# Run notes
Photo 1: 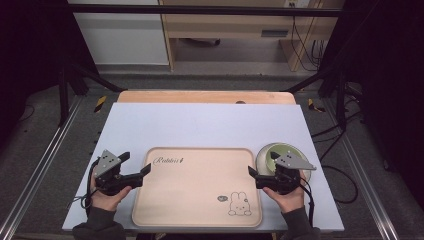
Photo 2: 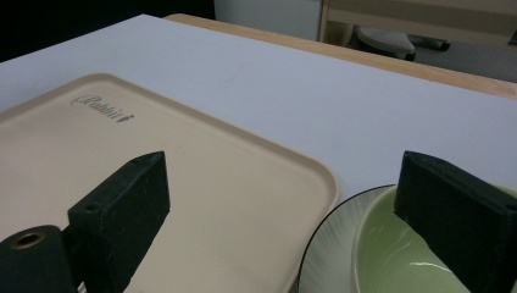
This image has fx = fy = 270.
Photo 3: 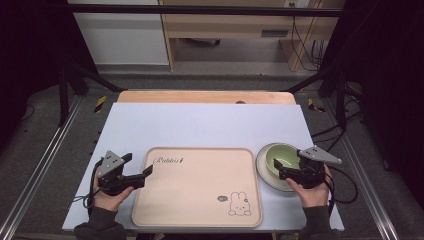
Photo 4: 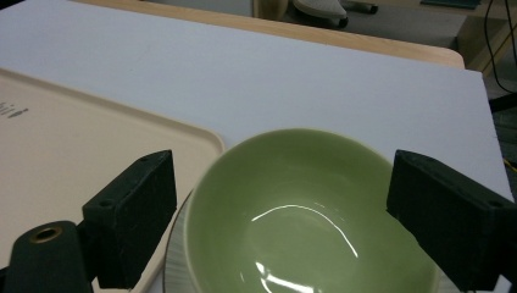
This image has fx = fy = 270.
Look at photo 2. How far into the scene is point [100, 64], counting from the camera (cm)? 42.5 cm
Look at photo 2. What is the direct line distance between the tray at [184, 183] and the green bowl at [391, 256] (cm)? 16.6 cm
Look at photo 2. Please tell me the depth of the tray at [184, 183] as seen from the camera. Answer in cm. 23.3 cm
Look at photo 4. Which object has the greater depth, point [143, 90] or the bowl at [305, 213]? Point [143, 90]
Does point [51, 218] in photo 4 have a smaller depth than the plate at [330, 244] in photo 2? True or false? False
